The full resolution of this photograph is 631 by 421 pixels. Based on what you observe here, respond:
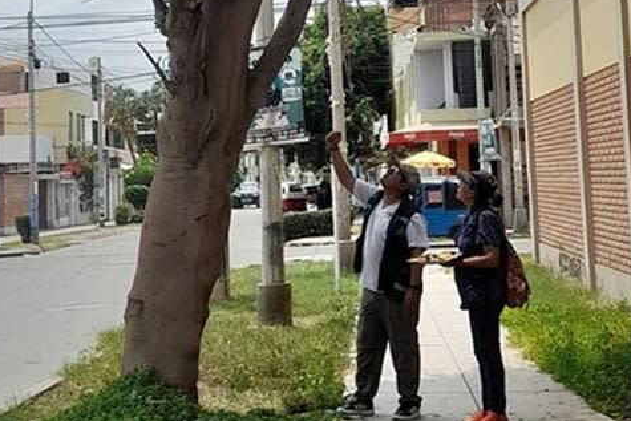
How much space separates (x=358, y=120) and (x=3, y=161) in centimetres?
1866

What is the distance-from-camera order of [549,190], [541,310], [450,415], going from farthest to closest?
[549,190] > [541,310] > [450,415]

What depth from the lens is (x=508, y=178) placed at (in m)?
29.2

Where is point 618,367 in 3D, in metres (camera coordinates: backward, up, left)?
(-7.43, -1.23, -2.37)

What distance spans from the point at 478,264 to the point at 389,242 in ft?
2.27

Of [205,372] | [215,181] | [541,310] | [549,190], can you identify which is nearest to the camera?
[215,181]

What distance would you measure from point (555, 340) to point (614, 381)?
1646 mm

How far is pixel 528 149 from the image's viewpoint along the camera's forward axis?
57.1 feet

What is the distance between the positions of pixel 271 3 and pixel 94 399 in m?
8.20

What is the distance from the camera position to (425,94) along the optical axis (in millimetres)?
34813

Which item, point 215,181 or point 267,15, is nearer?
point 215,181

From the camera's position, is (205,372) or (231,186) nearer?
(231,186)

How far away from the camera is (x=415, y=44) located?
34.3 metres

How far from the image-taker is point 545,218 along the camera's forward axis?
53.8 feet

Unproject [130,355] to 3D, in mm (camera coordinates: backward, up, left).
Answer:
(-5410, -844, 1076)

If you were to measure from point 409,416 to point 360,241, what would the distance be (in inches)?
51.0

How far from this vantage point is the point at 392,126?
4597 cm

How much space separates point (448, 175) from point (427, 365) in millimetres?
19552

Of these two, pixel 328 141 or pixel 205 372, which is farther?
pixel 205 372

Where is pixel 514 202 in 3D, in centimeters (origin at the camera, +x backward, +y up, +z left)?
(-2834, 24, -600)

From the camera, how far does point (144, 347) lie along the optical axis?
5.38m

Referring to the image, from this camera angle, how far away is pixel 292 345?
9221 millimetres

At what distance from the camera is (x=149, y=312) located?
211 inches
